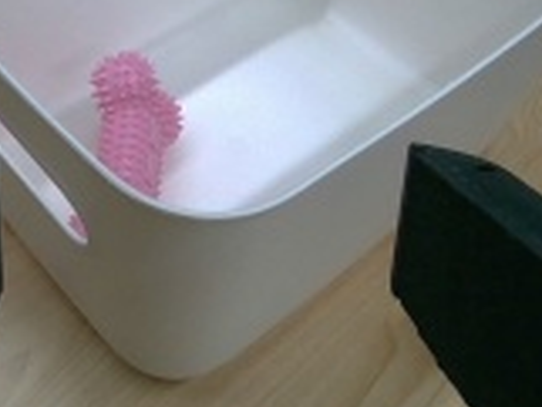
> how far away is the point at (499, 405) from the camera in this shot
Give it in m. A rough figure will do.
Measured from the camera, the point at (499, 405) is 0.09 m away.
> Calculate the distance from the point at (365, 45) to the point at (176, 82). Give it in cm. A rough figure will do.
As the crow flies, the point at (365, 45) to the point at (176, 82) is 12 cm.
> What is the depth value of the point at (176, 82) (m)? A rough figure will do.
In this image, the depth of the point at (176, 82) is roughly 0.40 m.
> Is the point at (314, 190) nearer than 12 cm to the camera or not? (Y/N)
N
